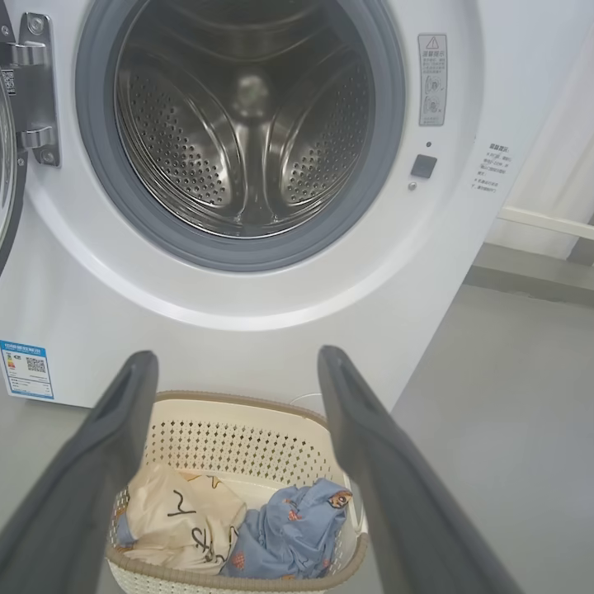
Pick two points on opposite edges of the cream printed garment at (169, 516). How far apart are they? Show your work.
Real span ≈ 12.5 cm
Edge pixels: (127, 505), (236, 534)
Apparent span = sqrt((236 - 127)^2 + (534 - 505)^2) = 113 px
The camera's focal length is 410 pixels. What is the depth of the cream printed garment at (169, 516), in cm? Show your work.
Distance = focal length * real span / apparent span = 410 * 12.5 / 113 = 45.4 cm
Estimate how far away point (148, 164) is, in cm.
44.7
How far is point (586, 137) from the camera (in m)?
1.130
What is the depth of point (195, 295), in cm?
51.0
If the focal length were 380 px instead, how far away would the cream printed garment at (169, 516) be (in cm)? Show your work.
Distance = focal length * real span / apparent span = 380 * 12.5 / 113 = 42.0 cm
